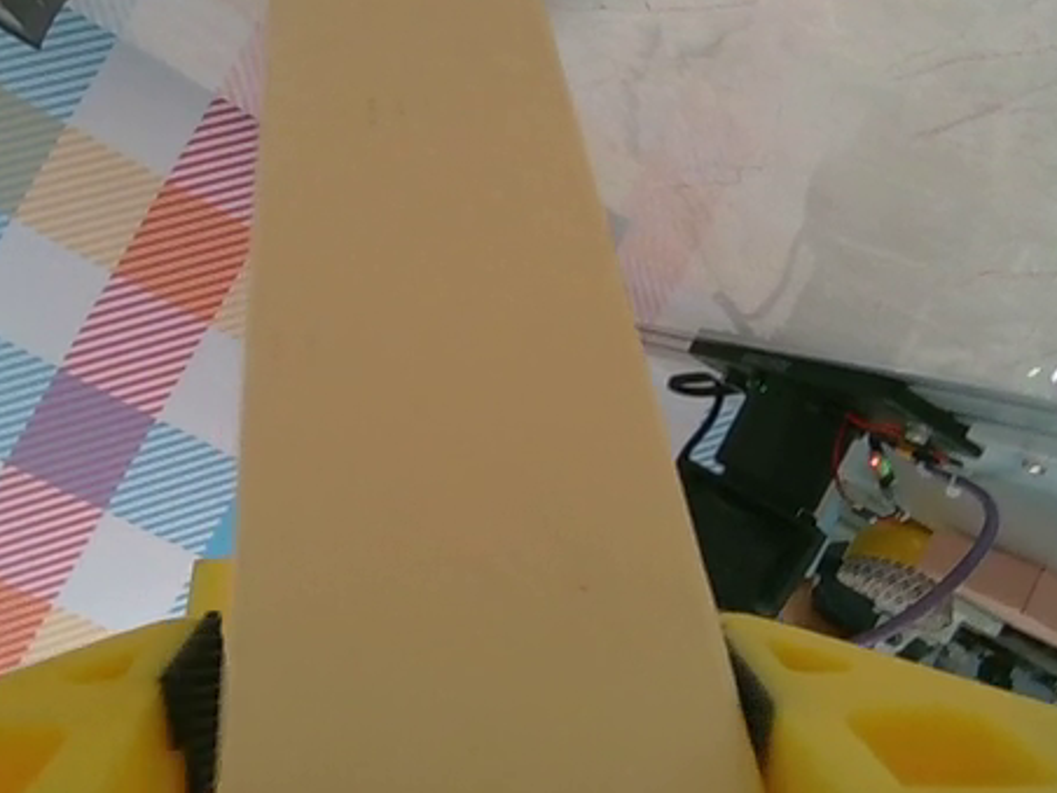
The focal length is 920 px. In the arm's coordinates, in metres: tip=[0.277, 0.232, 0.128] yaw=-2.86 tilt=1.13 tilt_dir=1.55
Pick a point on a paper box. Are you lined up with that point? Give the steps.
Paper box: at (447, 403)
Going straight down, the gripper lands at: (625, 362)
Gap right in the picture ≈ -0.014 m
Gap up in the picture ≈ 0.007 m (measured parallel to the ground, though from here the point appears below the landing spot)
Picture right, in the arm's axes = (cos(yaw), sin(yaw)) = (cos(-2.86), sin(-2.86)) = (-0.961, -0.278)
Picture up, in the arm's axes = (-sin(yaw), cos(yaw)) = (0.278, -0.961)
Move = gap right × picture right + gap up × picture up = -0.014 × (-0.961, -0.278) + 0.007 × (0.278, -0.961) = (0.015, -0.003) m
Goal = tip + move = (0.277, 0.232) + (0.015, -0.003) = (0.292, 0.229) m
Length of the move = √(0.015² + (-0.003)²) = 0.015 m
Lined up (within 0.02 m)? 0.015 < 0.02, so yes
